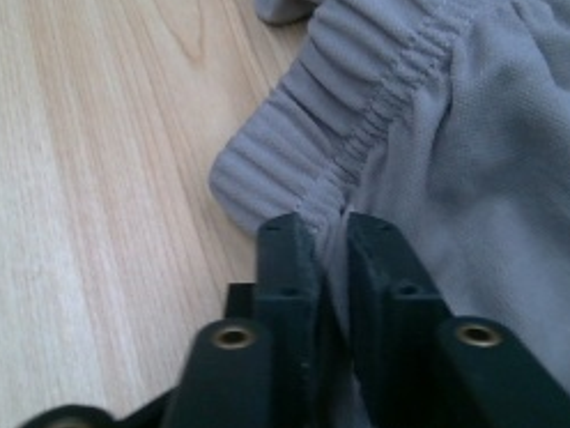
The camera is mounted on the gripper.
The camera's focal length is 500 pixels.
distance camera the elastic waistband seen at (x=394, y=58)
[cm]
12cm
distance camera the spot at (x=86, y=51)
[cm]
14cm
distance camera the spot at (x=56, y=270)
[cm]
12cm
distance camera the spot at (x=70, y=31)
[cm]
15cm
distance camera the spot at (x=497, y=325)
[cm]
7cm
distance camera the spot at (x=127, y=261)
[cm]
12cm
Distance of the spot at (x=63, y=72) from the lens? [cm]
14cm
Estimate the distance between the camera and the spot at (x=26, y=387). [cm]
10cm
